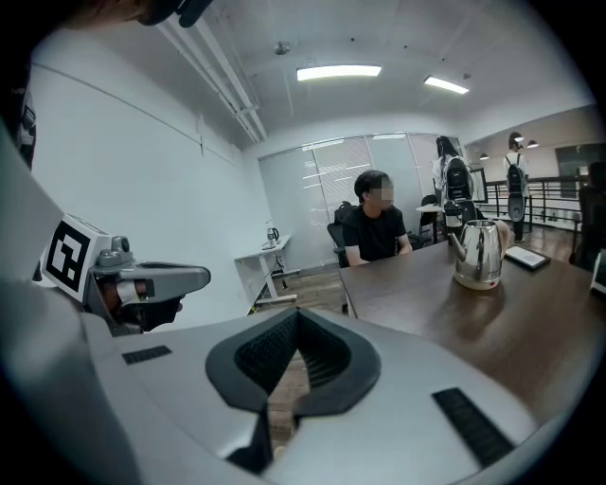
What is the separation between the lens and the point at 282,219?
2.75 m

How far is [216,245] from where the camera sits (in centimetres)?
136.7

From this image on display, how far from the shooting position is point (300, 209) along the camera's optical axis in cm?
271.0

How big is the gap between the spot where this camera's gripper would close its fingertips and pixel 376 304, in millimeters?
371

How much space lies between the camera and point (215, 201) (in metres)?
1.48

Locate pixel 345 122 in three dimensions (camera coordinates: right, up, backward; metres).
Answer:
(0.908, 2.339, -2.366)

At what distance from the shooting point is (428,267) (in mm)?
440

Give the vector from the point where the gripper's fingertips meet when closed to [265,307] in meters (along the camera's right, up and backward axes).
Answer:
(-0.458, -0.875, -1.682)

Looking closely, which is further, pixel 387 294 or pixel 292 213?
pixel 292 213

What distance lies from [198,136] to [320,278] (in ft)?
8.55

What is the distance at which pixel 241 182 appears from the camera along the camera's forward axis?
7.476 ft

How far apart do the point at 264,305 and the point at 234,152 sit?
99.38 inches

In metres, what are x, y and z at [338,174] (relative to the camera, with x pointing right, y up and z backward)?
(0.736, 1.223, -2.575)

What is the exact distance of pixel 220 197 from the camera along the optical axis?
1588mm

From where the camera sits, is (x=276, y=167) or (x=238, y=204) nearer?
(x=238, y=204)

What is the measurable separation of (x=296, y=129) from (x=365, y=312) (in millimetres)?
3155

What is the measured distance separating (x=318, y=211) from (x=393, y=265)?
2242mm

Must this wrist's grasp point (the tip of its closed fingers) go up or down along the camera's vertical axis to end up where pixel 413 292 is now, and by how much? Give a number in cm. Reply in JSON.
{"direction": "down", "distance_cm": 11.1}

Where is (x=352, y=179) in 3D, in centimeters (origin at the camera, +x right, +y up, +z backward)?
(101.7, 114.1, -257.4)

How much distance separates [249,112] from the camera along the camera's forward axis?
1648mm

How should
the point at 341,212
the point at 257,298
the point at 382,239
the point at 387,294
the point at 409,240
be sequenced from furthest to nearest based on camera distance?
the point at 409,240, the point at 257,298, the point at 341,212, the point at 382,239, the point at 387,294

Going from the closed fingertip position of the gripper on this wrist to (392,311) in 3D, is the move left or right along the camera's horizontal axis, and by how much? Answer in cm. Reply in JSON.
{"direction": "right", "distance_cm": 25.2}

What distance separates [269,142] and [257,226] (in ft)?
5.55

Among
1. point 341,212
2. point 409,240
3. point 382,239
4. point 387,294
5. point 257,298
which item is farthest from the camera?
point 409,240

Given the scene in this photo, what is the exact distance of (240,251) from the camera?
1833 millimetres

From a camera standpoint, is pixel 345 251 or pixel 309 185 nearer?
pixel 345 251

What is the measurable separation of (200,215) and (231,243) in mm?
542
